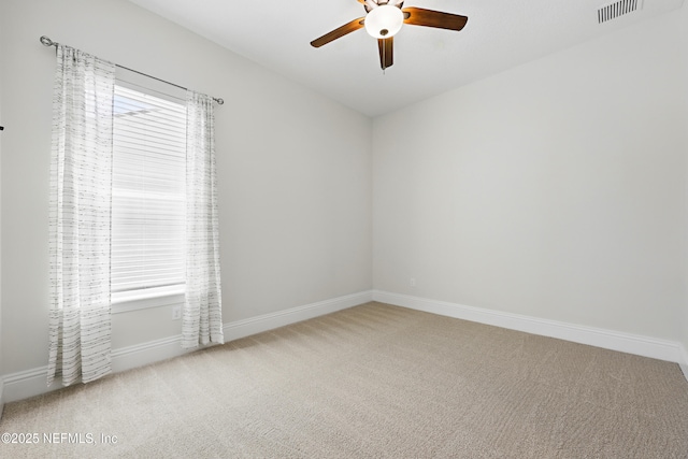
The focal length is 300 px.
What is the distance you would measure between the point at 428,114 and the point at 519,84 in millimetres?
1121

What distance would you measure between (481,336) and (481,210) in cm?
148

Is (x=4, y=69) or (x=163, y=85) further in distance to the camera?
(x=163, y=85)

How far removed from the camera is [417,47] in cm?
295

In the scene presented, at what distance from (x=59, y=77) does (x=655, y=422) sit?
432cm

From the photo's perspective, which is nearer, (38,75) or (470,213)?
(38,75)

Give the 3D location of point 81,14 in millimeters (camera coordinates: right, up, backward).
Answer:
(-1934, 1582, -2191)

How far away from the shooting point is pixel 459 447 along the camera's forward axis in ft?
4.96

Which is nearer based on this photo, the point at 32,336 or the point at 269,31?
the point at 32,336

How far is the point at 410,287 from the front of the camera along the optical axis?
4301 millimetres

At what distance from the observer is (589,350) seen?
273 cm

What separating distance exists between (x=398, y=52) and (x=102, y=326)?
11.6 ft

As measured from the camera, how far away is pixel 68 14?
2139 mm

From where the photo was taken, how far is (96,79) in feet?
7.22

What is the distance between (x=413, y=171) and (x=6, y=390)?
14.3ft

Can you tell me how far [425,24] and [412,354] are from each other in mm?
2653

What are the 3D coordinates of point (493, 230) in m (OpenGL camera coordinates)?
(1.78, -0.01, -3.53)

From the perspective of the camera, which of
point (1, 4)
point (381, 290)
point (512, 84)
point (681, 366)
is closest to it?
point (1, 4)

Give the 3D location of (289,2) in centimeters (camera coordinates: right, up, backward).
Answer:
(-44, 183, -240)

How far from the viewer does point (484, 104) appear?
3.60m

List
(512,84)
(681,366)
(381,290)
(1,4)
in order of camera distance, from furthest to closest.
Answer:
(381,290), (512,84), (681,366), (1,4)

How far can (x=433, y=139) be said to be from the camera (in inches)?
160

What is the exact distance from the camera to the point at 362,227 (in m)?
4.63
